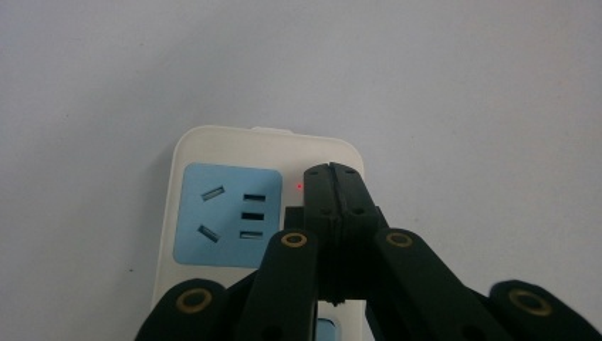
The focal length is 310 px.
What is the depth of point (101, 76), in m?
0.138
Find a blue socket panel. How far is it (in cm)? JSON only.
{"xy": [227, 215], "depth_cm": 10.7}
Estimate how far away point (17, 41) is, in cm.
13.5
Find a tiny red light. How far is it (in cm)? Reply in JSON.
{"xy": [300, 185], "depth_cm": 11.5}
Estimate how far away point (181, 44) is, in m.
0.146
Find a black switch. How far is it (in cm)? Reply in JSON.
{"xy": [293, 215], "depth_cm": 9.5}
